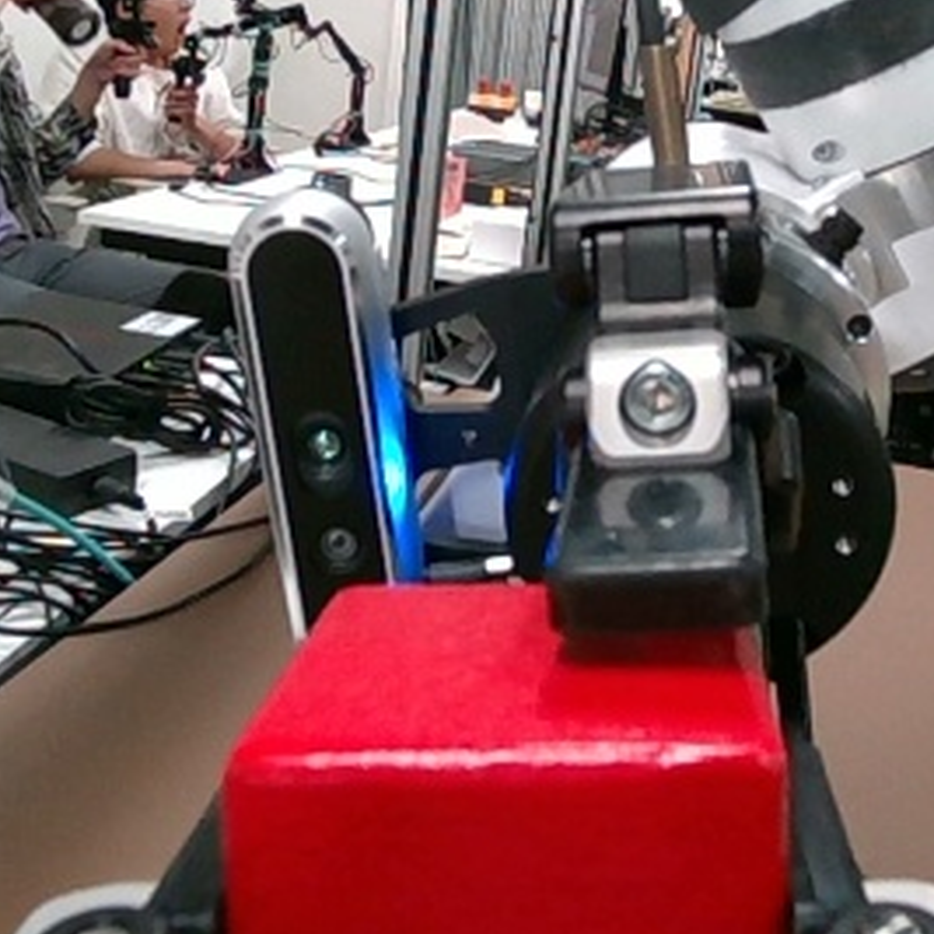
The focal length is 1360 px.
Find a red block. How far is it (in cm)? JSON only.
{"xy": [512, 848], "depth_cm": 11.8}
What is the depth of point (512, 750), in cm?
11.9
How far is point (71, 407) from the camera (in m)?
1.138
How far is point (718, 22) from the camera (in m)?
0.377
